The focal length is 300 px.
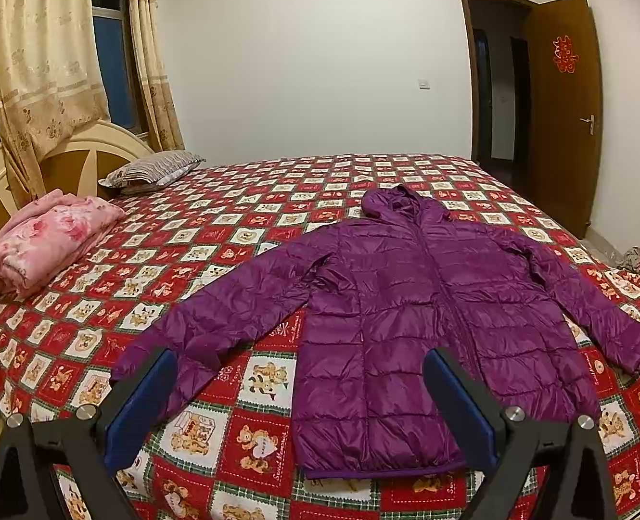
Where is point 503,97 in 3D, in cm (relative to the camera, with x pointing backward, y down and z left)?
(-322.7, -235.7, -273.2)

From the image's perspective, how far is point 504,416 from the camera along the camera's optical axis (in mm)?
64

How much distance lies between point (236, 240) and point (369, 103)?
200.9cm

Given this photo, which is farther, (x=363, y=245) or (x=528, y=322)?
(x=363, y=245)

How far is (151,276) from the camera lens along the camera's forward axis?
1.974 ft

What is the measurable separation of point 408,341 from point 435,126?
7.905ft

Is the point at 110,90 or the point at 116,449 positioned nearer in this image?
the point at 116,449

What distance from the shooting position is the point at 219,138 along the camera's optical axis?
2.362 m

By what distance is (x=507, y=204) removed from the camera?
815 millimetres

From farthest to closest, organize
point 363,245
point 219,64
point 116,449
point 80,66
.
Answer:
point 219,64
point 80,66
point 363,245
point 116,449

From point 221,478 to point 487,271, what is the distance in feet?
1.769

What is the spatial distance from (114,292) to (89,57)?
1568 millimetres

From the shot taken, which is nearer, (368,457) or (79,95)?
(368,457)

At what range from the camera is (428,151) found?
7.677 feet

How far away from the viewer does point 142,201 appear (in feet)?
3.928

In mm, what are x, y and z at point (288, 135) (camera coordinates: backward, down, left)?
(-2342, -1052, 259)

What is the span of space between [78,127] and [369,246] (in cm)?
154.8

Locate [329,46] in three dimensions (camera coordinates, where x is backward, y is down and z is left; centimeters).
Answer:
(-194.2, -172.8, -10.9)

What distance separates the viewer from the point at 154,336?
376 mm

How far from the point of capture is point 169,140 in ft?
6.005

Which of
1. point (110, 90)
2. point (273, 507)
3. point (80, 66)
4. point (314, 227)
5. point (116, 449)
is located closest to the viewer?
point (116, 449)

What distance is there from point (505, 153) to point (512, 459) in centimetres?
487.5

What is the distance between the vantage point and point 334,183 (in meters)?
1.090
